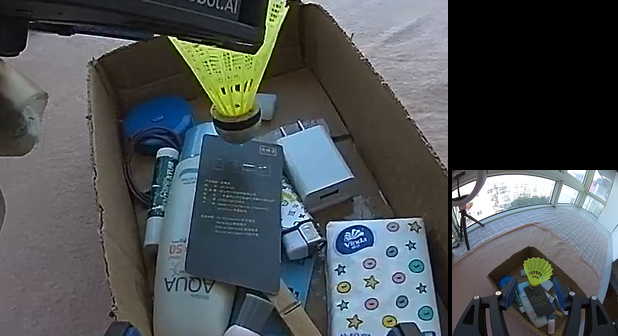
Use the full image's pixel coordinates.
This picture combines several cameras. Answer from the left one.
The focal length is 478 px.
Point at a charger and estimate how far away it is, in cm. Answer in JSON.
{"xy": [317, 174], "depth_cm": 28.0}
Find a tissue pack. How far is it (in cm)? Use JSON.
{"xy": [378, 290], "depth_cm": 22.3}
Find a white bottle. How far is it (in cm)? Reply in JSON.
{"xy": [181, 298], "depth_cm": 23.9}
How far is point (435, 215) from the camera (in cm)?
24.1
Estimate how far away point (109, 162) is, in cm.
28.2
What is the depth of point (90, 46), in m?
0.425
